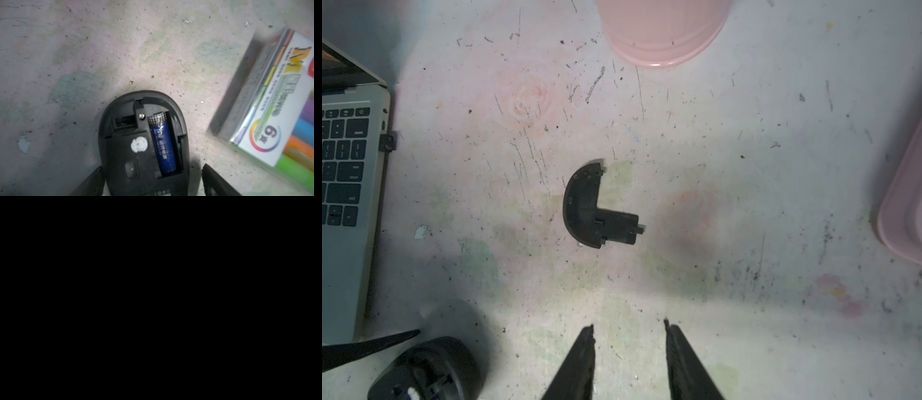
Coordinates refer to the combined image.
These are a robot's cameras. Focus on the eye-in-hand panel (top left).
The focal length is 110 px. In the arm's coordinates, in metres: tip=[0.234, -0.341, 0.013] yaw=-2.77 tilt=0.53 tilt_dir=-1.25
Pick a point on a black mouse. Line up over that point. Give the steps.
Black mouse: at (144, 135)
Going straight down, the gripper lands at: (153, 167)
Error right in the picture ≈ -0.007 m
Error up in the picture ≈ 0.029 m
Picture right, in the arm's axes = (cos(yaw), sin(yaw)) = (cos(-2.77), sin(-2.77)) = (-0.932, -0.363)
Picture up, in the arm's axes = (-sin(yaw), cos(yaw)) = (0.363, -0.932)
Move = error right × picture right + error up × picture up = -0.007 × (-0.932, -0.363) + 0.029 × (0.363, -0.932) = (0.017, -0.024) m
Goal = tip + move = (0.234, -0.341) + (0.017, -0.024) = (0.251, -0.365) m
Length of the move = √(0.017² + (-0.024)²) = 0.029 m
Lined up before the move (within 0.02 m)? 0.029 ≥ 0.02, so no
